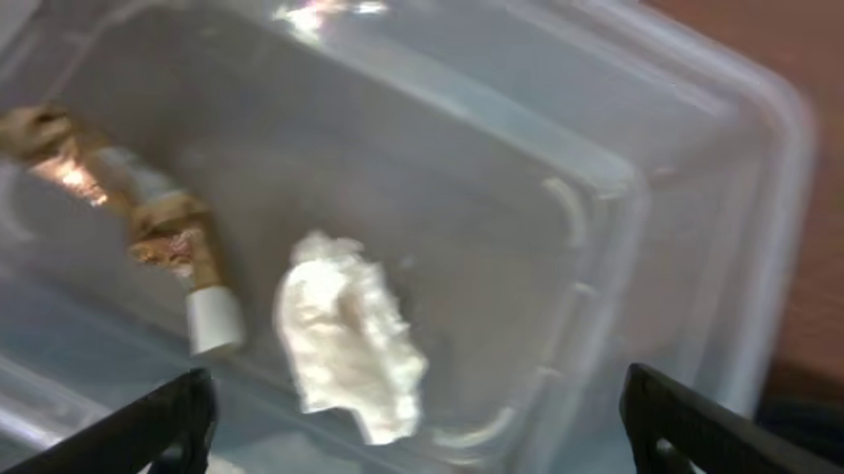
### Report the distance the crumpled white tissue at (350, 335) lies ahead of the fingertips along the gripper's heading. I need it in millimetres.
Around 63 mm

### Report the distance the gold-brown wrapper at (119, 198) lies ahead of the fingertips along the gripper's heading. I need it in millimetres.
Around 102 mm

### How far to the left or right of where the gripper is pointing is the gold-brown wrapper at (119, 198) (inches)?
5.2 in to the left

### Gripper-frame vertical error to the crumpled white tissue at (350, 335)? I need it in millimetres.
36 mm down

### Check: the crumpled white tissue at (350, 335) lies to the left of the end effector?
Yes

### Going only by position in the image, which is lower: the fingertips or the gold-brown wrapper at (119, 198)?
The fingertips

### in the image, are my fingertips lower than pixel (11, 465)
No

